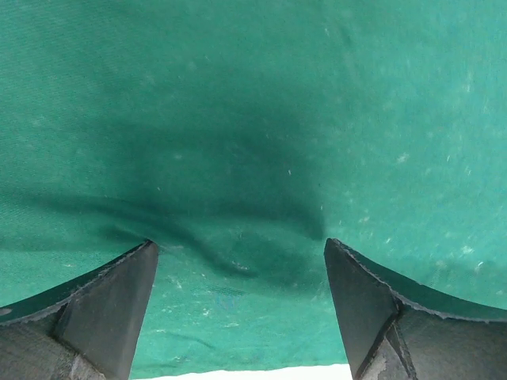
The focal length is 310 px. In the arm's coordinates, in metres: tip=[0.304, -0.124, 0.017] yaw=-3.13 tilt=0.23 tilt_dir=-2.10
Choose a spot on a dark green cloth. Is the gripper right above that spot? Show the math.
Dark green cloth: at (238, 132)
Spot straight below the gripper: (241, 238)
Gap right in the picture ≈ 0.001 m
Gap up in the picture ≈ 0.057 m
Picture right, in the arm's axes = (cos(yaw), sin(yaw)) = (cos(-3.13), sin(-3.13)) = (-1.000, -0.012)
Picture up, in the arm's axes = (-sin(yaw), cos(yaw)) = (0.012, -1.000)
Move = gap right × picture right + gap up × picture up = 0.001 × (-1.000, -0.012) + 0.057 × (0.012, -1.000) = (0.000, -0.057) m
Goal = tip + move = (0.304, -0.124) + (0.000, -0.057) = (0.304, -0.181) m
Distance to move = √(0.000² + (-0.057)²) = 0.057 m
Lined up (within 0.02 m)? 0.057 ≥ 0.02, so no
